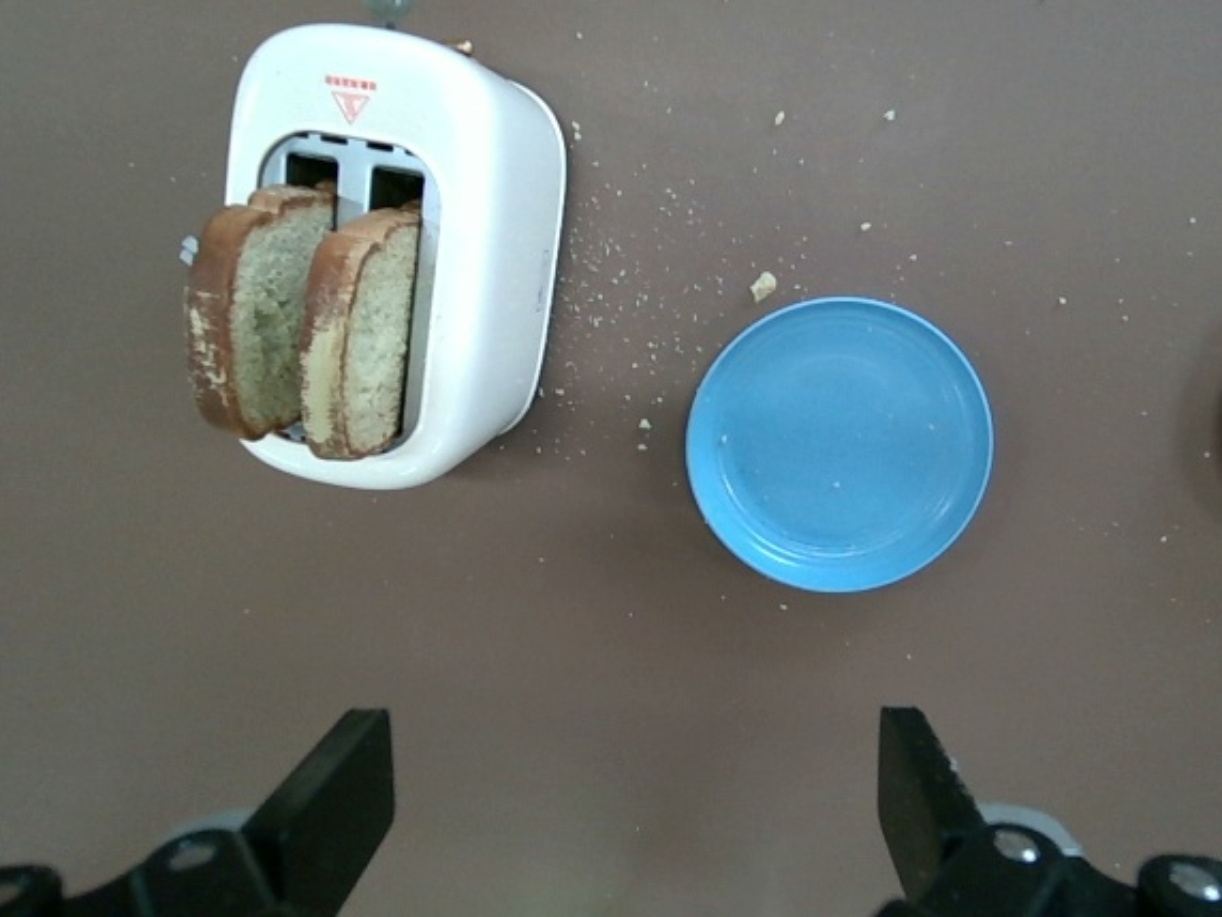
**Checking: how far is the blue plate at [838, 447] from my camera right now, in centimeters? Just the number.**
55.7

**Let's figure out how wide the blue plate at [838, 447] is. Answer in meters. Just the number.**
0.198

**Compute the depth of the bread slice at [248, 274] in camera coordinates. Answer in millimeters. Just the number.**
336

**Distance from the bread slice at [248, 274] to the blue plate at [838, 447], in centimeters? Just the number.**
36.5

